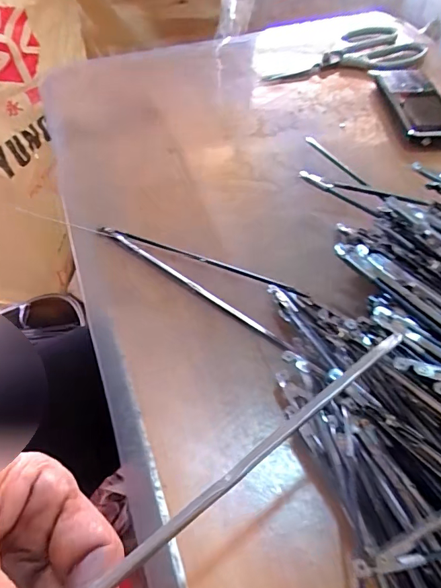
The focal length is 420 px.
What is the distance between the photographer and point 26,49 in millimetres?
635

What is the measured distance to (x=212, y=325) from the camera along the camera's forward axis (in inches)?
10.99

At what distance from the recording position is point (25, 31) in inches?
24.68

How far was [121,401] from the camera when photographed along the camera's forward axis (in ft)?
0.801

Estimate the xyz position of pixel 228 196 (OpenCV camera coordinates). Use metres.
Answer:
(0.007, -0.083, 0.359)

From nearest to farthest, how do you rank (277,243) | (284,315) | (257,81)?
(284,315) < (277,243) < (257,81)

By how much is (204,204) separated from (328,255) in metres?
0.117

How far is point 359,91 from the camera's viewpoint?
0.459 m

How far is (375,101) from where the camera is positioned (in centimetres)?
44.6

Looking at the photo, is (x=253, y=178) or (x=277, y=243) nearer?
(x=277, y=243)

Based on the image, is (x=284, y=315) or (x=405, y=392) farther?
(x=284, y=315)

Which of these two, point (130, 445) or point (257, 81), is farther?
point (257, 81)

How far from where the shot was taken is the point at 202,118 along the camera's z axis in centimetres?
41.8

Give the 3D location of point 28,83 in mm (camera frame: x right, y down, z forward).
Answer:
(-295, -324, 645)

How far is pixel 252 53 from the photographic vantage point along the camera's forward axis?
0.489 metres

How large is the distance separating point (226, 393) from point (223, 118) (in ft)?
0.969

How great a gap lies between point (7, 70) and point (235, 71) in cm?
37.2

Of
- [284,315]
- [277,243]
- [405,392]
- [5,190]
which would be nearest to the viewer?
[405,392]

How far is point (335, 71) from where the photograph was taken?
0.490 metres

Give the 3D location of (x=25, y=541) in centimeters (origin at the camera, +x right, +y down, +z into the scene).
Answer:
(-7.3, 9.2, 15.7)

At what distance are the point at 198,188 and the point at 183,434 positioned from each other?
0.719 feet

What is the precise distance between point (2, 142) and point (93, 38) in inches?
13.57

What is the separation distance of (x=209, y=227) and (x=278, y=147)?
12.0 cm
